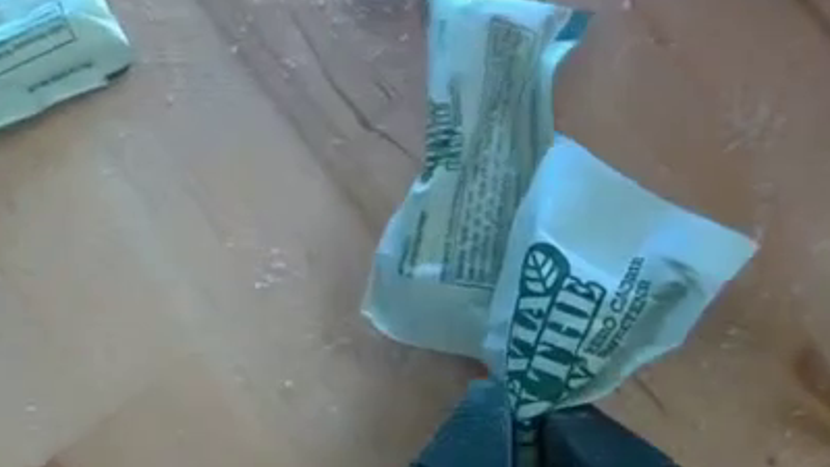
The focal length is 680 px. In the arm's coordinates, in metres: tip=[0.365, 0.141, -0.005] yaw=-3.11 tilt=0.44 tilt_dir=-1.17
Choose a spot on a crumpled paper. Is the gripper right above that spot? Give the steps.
Crumpled paper: at (515, 256)
Going straight down, the gripper lands at: (532, 399)
Gap right in the image: about -0.001 m
Gap up in the image: about 0.024 m
Image right, in the arm's axes = (cos(yaw), sin(yaw)) = (cos(-3.11), sin(-3.11)) = (-1.000, -0.032)
Image up, in the arm's axes = (-sin(yaw), cos(yaw)) = (0.032, -1.000)
Move = gap right * image right + gap up * image up = -0.001 * (-1.000, -0.032) + 0.024 * (0.032, -1.000) = (0.002, -0.024) m
Target = tip + move = (0.365, 0.141) + (0.002, -0.024) = (0.367, 0.117) m
Distance to move = sqrt(0.002^2 + (-0.024)^2) = 0.024 m
Lined up (within 0.02 m)? 0.024 >= 0.02, so no
